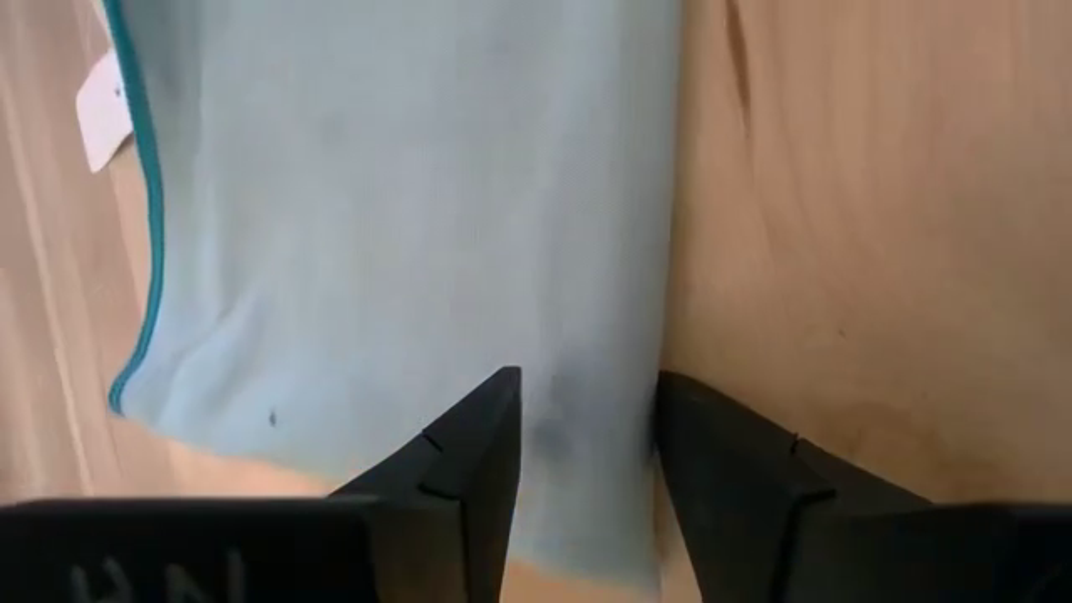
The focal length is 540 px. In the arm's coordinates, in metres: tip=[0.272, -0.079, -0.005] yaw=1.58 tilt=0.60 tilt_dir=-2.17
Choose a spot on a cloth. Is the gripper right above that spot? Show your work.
Cloth: at (407, 151)
Going straight down, the gripper lands at: (590, 401)
Error right in the image ≈ -0.044 m
Error up in the image ≈ 0.055 m
Image right, in the arm's axes = (cos(yaw), sin(yaw)) = (cos(1.58), sin(1.58)) = (-0.009, 1.000)
Image up, in the arm's axes = (-sin(yaw), cos(yaw)) = (-1.000, -0.009)
Move = error right × image right + error up × image up = -0.044 × (-0.009, 1.000) + 0.055 × (-1.000, -0.009) = (-0.055, -0.044) m
New position = tip + move = (0.272, -0.079) + (-0.055, -0.044) = (0.217, -0.123) m
Distance to move = √((-0.055)² + (-0.044)²) = 0.070 m
Lined up (within 0.02 m)? 0.070 ≥ 0.02, so no
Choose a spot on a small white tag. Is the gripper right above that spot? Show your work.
Small white tag: at (106, 126)
Going straight down, the gripper lands at: (590, 401)
Error right in the image ≈ -0.202 m
Error up in the image ≈ 0.088 m
Image right, in the arm's axes = (cos(yaw), sin(yaw)) = (cos(1.58), sin(1.58)) = (-0.009, 1.000)
Image up, in the arm's axes = (-sin(yaw), cos(yaw)) = (-1.000, -0.009)
Move = error right × image right + error up × image up = -0.202 × (-0.009, 1.000) + 0.088 × (-1.000, -0.009) = (-0.086, -0.203) m
New position = tip + move = (0.272, -0.079) + (-0.086, -0.203) = (0.186, -0.282) m
Distance to move = √((-0.086)² + (-0.203)²) = 0.220 m
Lined up (within 0.02 m)? 0.220 ≥ 0.02, so no
